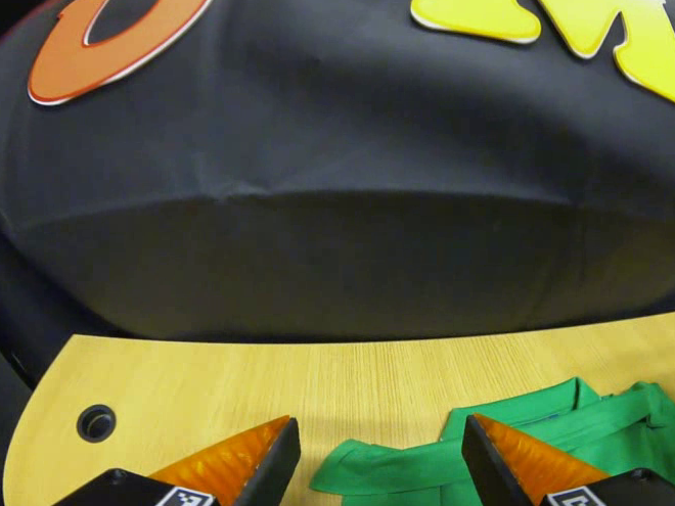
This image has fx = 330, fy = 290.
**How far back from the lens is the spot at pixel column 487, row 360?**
The spot at pixel column 487, row 360 sits about 302 mm away.

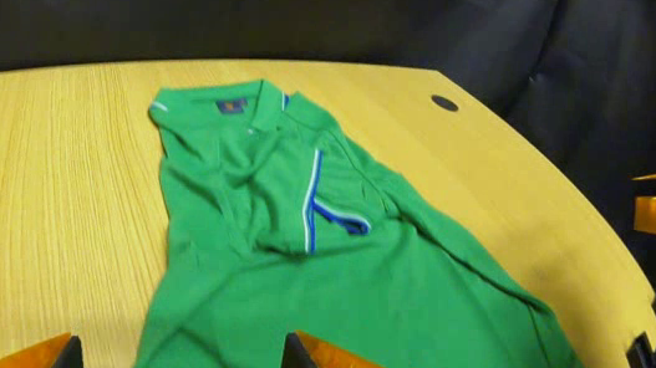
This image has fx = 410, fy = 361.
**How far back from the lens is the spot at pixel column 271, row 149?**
The spot at pixel column 271, row 149 sits about 341 mm away.

